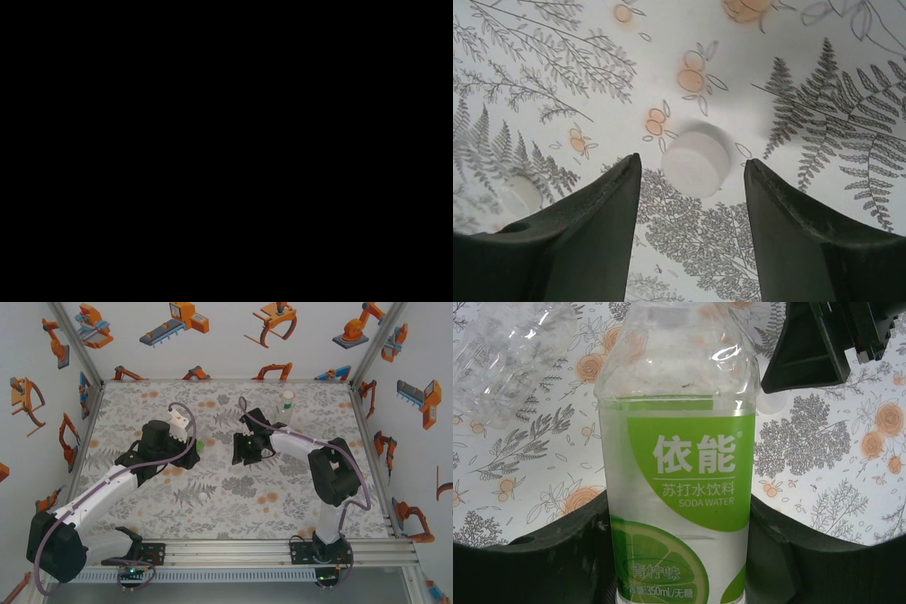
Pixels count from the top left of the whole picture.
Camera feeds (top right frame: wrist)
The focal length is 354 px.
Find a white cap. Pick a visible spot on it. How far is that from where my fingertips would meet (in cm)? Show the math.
Where the fingertips would meet: at (691, 164), depth ~ 14.9 cm
White cap: at (696, 158), depth ~ 17.1 cm
Ahead = object depth - fingertip depth = 17.1 - 14.9 = 2.2 cm
Right of the fingertips ~ 0.2 cm
Down from the fingertips ~ 0.0 cm
Distance = sqrt(ahead**2 + right**2 + down**2) = sqrt(2.2**2 + 0.2**2 + 0.0**2) = 2.2 cm
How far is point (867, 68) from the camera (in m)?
0.127
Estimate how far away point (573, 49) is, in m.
0.181
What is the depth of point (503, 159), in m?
0.262
